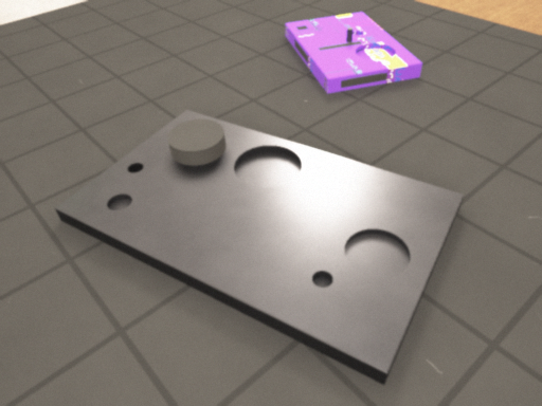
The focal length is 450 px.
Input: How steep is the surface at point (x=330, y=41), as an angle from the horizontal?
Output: ~0°
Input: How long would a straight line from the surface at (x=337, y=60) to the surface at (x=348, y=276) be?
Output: ~23 cm
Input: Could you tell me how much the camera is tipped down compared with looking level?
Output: ~43°
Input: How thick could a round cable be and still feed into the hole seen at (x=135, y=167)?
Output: ~1 cm
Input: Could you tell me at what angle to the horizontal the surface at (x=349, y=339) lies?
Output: ~0°
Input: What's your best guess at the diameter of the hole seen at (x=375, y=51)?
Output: ~3 cm
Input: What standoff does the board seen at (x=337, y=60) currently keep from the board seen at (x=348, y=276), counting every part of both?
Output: ~8 cm
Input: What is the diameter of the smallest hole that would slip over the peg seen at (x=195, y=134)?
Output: ~4 cm
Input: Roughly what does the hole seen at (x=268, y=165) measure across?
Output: ~4 cm
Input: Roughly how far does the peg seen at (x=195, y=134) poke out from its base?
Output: ~1 cm
